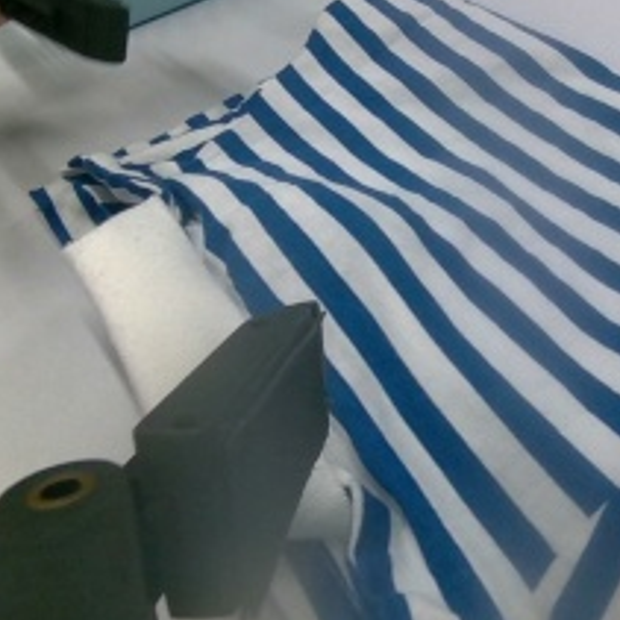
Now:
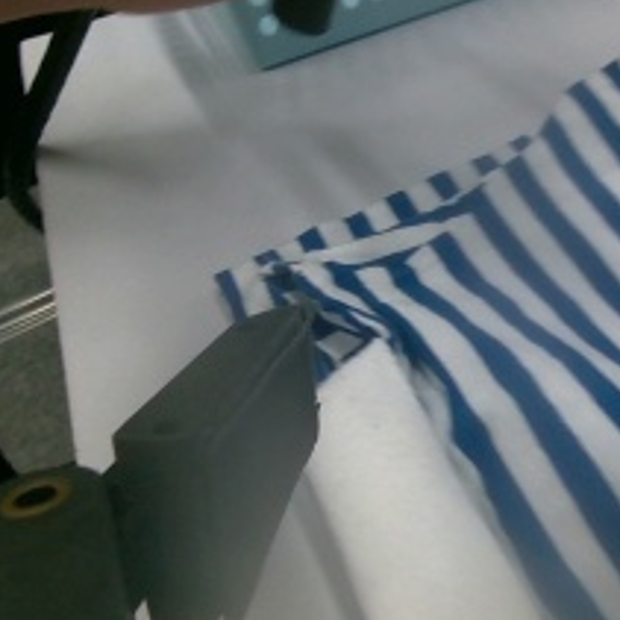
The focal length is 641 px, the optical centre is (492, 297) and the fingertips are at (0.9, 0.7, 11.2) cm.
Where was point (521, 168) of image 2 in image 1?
[290, 74]
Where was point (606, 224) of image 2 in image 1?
[359, 104]
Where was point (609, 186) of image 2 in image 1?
[362, 75]
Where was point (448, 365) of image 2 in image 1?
[214, 208]
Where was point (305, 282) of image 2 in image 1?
[103, 170]
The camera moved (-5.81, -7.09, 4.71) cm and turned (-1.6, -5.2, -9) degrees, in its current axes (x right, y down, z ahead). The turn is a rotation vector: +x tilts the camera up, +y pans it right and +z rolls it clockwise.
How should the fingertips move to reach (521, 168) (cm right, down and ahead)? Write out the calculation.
In image 1: (290, 74)
Lens distortion: small
Without the rotation = (290, 74) rotated by (1.6, 5.2, 9) degrees = (388, 35)
Shift in x = 388 - 521 = -133 px
Pixels from centre = 388 - 492 = -104 px
Depth = (focal length * move right - pixels from centre * move ahead) / shift = (641 * (-5.81) - (-104) * 4.71) / (-133) = (-3724.21 - (-489.84)) / (-133) = -3234.37 / (-133) = 24.3 cm
Right of the camera = (x - centre x) * depth / focal length = (521 - 492) * 24.3 / 641 = 1.1 cm
Down from the camera = (y - centre y) * depth / focal length = (168 - 297) * 24.3 / 641 = -4.9 cm
Offset = (right, down, depth) - fingertips = (1.1, -4.9, 24.3) - (0.9, 0.7, 11.2) = (0.2, -5.6, 13.1) cm
Between the fingers? no
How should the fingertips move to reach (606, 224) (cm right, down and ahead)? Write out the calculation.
In image 1: (359, 104)
Lens distortion: small
Without the rotation = (359, 104) rotated by (1.6, 5.2, 9) degrees = (450, 73)
Shift in x = 450 - 606 = -156 px
Pixels from centre = 450 - 492 = -42 px
Depth = (focal length * move right - pixels from centre * move ahead) / shift = (641 * (-5.81) - (-42) * 4.71) / (-156) = (-3724.21 - (-197.82)) / (-156) = -3526.39 / (-156) = 22.6 cm
Right of the camera = (x - centre x) * depth / focal length = (606 - 492) * 22.6 / 641 = 4.0 cm
Down from the camera = (y - centre y) * depth / focal length = (224 - 297) * 22.6 / 641 = -2.6 cm
Offset = (right, down, depth) - fingertips = (4.0, -2.6, 22.6) - (0.9, 0.7, 11.2) = (3.1, -3.3, 11.4) cm
Between the fingers? no
